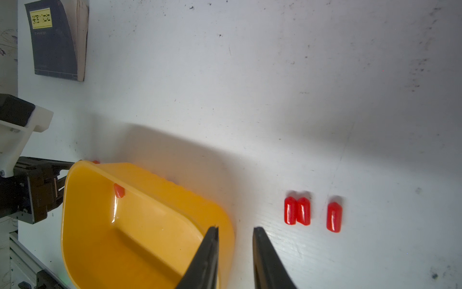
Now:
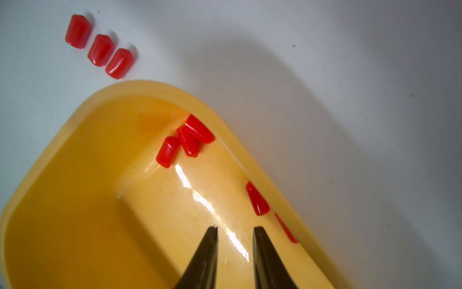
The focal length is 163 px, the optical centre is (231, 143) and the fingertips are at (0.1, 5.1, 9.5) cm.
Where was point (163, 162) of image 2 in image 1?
[121, 194]
